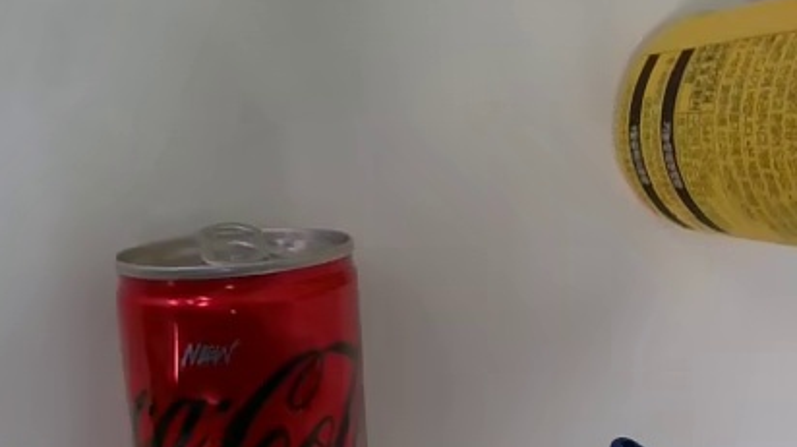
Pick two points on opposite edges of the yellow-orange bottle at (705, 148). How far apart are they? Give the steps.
Actual span ~ 5.9 cm
Edges: (705, 12), (705, 233)
Span in pixels = 233 - 12 = 221 px
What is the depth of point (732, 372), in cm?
23.9
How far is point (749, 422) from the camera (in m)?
0.244
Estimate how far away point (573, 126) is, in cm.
21.4
